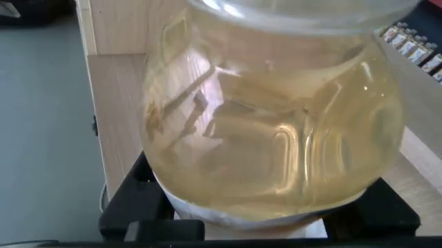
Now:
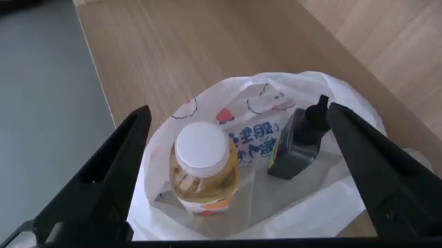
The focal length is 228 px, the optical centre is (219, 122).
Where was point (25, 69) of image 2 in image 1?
out of view
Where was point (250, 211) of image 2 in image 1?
out of view
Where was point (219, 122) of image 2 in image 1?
hidden
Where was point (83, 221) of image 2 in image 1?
on the gripper
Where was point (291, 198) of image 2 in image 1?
out of view
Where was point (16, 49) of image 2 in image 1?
out of view
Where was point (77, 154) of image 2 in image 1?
[25, 184]
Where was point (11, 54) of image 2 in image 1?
out of view
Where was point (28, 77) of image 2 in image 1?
out of view
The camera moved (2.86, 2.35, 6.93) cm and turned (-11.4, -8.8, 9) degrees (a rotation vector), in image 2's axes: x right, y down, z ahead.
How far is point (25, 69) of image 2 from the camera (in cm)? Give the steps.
In image 1: out of view, so can't triangulate
Estimated depth ≈ 128.6 cm
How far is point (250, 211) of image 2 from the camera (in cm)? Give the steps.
In image 1: out of view, so can't triangulate
Estimated depth ≈ 31.1 cm
